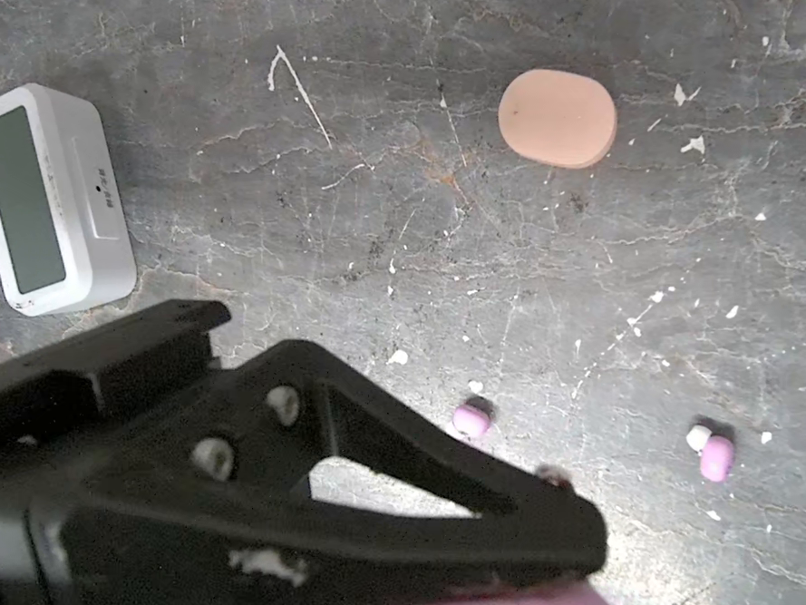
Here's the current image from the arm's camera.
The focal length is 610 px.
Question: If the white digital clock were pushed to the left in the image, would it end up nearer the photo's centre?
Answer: No.

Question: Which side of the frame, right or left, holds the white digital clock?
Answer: Left.

